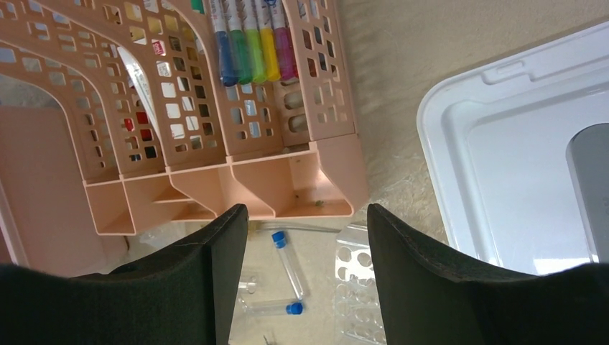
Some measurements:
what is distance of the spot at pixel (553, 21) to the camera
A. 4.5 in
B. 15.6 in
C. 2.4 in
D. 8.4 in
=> D
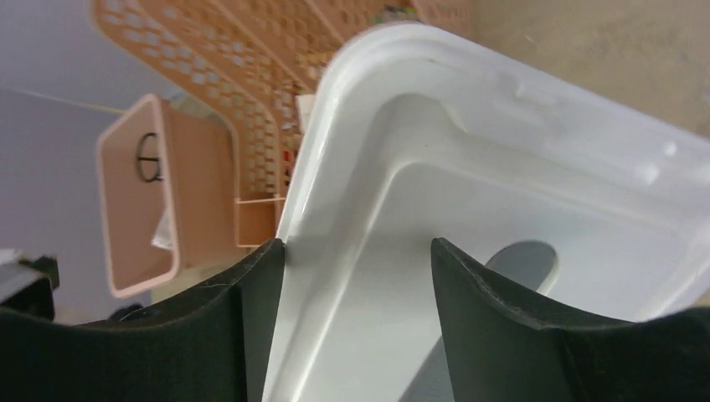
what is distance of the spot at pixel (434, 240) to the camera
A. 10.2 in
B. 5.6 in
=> B
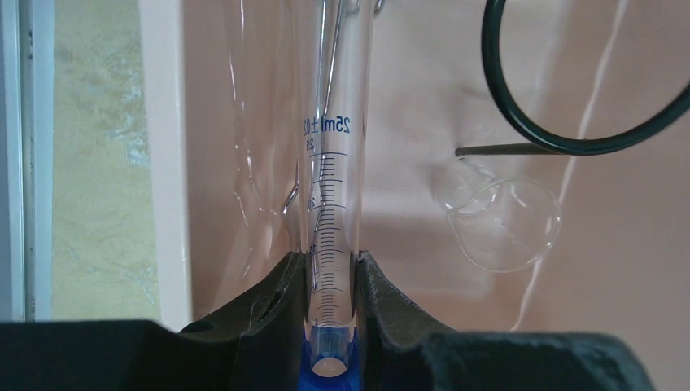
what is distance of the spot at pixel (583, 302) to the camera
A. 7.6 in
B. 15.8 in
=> A
